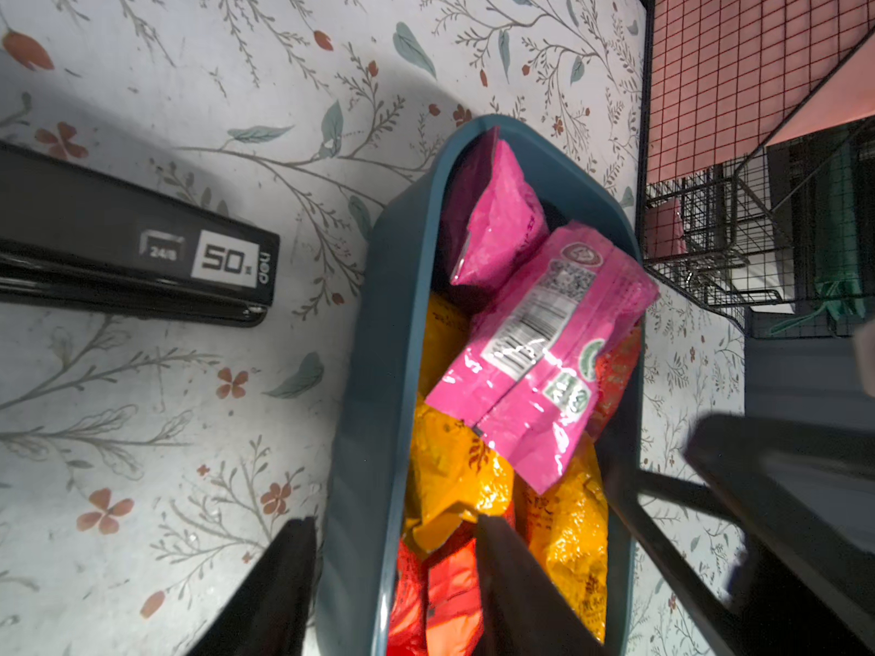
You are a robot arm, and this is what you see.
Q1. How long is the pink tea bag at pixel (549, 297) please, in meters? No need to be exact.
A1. 0.09 meters or so.

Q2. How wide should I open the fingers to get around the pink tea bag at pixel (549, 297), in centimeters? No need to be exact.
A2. I'd put it at 3 centimeters.

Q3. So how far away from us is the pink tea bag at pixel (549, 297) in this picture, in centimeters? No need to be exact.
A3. Looks like 14 centimeters.

